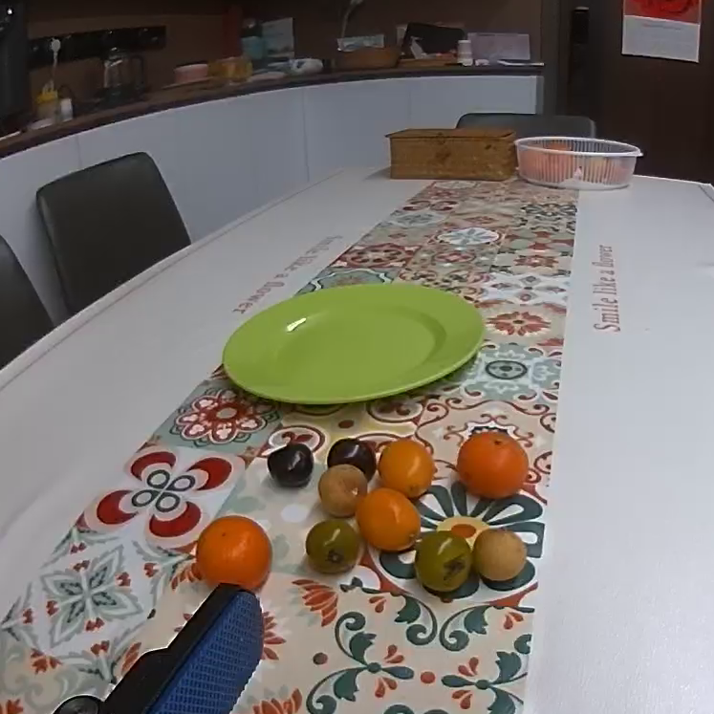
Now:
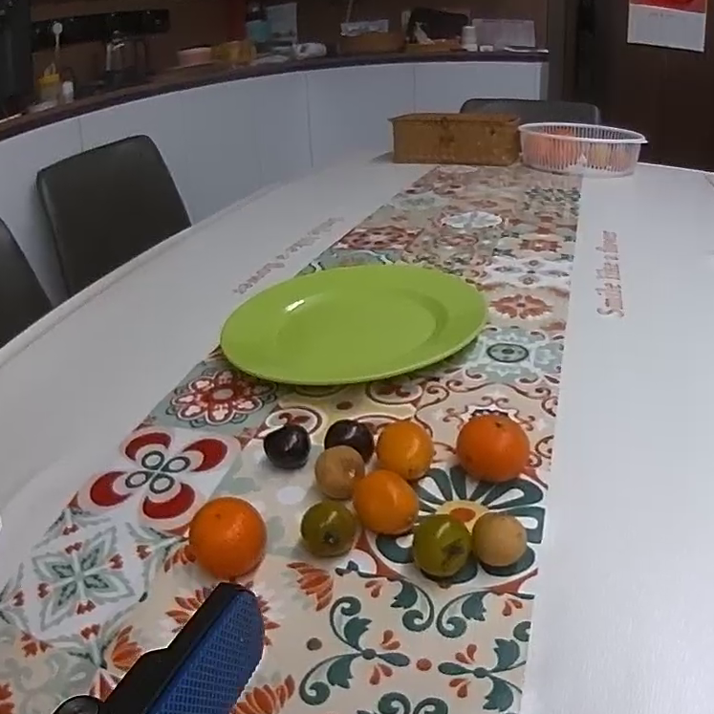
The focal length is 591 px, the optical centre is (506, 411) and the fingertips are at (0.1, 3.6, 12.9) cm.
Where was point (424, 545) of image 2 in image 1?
[426, 561]
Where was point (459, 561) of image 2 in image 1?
[460, 576]
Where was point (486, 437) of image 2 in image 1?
[485, 454]
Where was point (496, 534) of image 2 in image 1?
[496, 549]
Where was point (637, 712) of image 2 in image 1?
out of view
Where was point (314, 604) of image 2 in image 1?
[320, 620]
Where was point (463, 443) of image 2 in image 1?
[463, 461]
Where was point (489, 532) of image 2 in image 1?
[490, 548]
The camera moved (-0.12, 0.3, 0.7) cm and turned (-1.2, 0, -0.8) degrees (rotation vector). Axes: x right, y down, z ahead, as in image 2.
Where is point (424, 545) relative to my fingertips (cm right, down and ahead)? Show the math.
Same point in image 1: (426, 561)
Lens distortion: small
Without the rotation = (426, 561) rotated by (1.2, 0, 0.8) degrees = (424, 547)
Parallax in y = 547 - 545 = 2 px, too small to triangulate
Estimated depth: about 26.5 cm
Right of the camera = (x - centre x) * depth / focal length = (424 - 506) * 26.5 / 591 = -3.7 cm
Down from the camera = (y - centre y) * depth / focal length = (545 - 411) * 26.5 / 591 = 6.0 cm
From the fingertips = (right, down, depth) - fingertips = (-3.7, 6.0, 26.5) - (0.1, 3.6, 12.9) = (-3.8, 2.4, 13.6) cm
Between the fingers? no
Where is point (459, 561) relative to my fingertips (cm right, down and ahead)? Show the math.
Same point in image 1: (460, 576)
Lens distortion: small
Without the rotation = (460, 576) rotated by (1.2, 0, 0.8) degrees = (458, 562)
Parallax in x = 458 - 459 = -1 px, too small to triangulate
Estimated depth: about 26.7 cm
Right of the camera = (x - centre x) * depth / focal length = (459 - 506) * 26.7 / 591 = -2.1 cm
Down from the camera = (y - centre y) * depth / focal length = (561 - 411) * 26.7 / 591 = 6.8 cm
From the fingertips = (right, down, depth) - fingertips = (-2.1, 6.8, 26.7) - (0.1, 3.6, 12.9) = (-2.2, 3.2, 13.8) cm
Between the fingers? no
